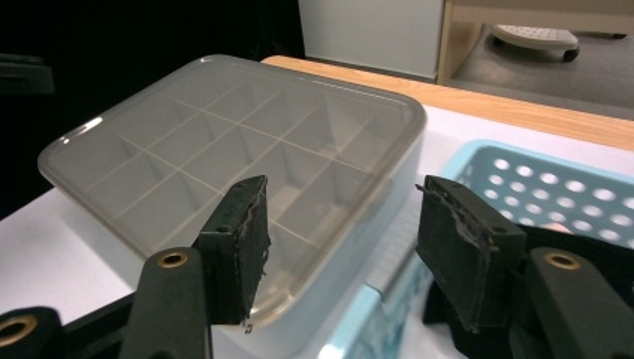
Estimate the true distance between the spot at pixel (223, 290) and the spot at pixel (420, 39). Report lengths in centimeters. 151.3 centimetres.
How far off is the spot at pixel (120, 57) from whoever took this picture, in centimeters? 106.2 centimetres.
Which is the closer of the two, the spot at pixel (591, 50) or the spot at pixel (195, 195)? The spot at pixel (195, 195).
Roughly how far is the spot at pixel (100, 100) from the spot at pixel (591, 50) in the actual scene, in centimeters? 210.5 centimetres.
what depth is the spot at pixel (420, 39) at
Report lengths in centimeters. 137.0 centimetres.
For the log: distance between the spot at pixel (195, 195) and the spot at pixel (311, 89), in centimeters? 16.8 centimetres.
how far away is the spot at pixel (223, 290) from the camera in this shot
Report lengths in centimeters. 7.4 centimetres.
